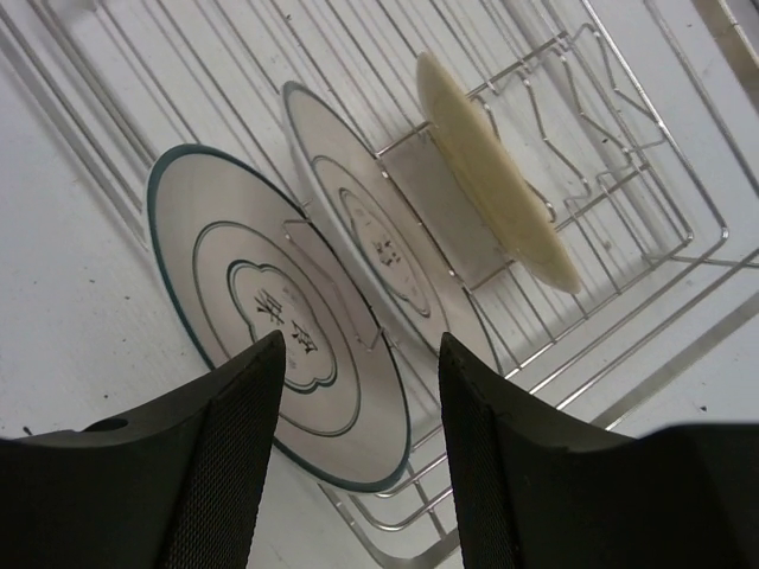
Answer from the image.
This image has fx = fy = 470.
> Which half of the frame is the worse place to drop a tool that must not touch the part of the rack near 133,80, right or left? Answer in JSON.
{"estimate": "left"}
> Which way should the white plate near 249,269 slide to get farther from the centre of the photo, right or left? Answer in JSON.
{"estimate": "left"}
> Suppose a toy car drives from the white plate near 249,269 straight to the photo's left side. Does it have to cross the middle of the photo? Answer in JSON.
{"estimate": "no"}
